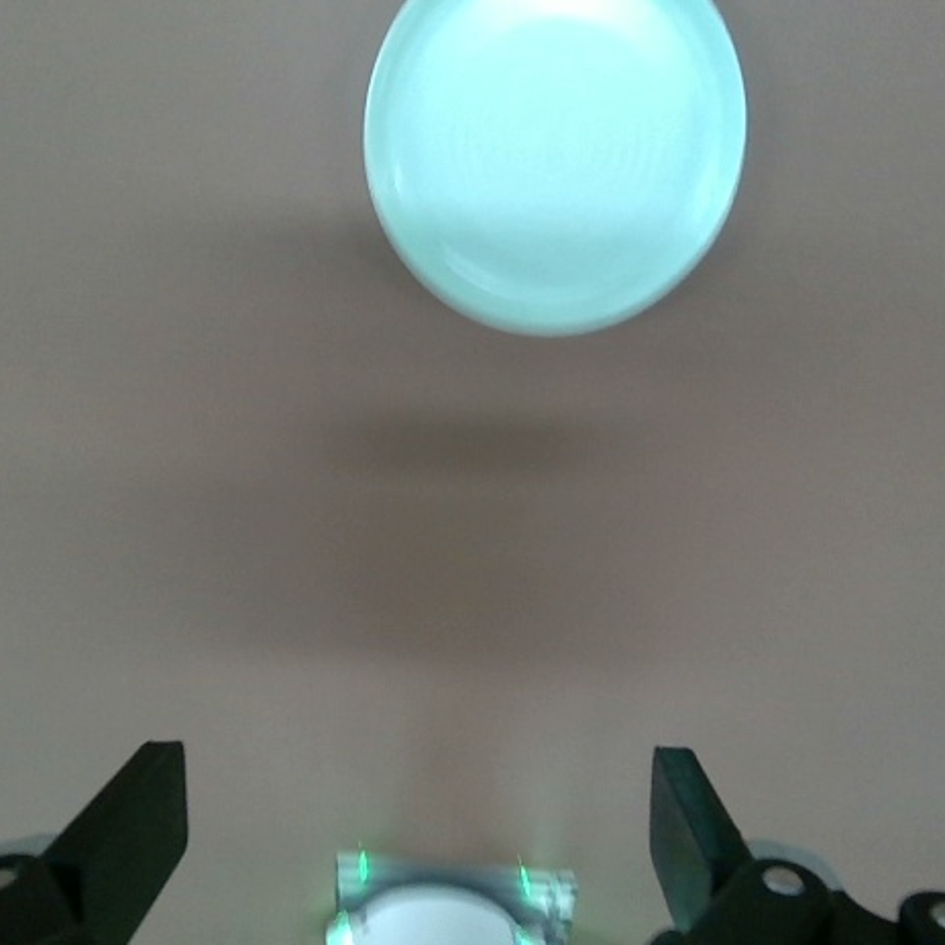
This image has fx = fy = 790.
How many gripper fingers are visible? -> Two fingers
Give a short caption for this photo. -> Robot gripper facing a pale turquoise plate
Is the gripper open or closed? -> The gripper is open.
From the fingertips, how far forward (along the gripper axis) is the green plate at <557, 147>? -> 24.7 cm.
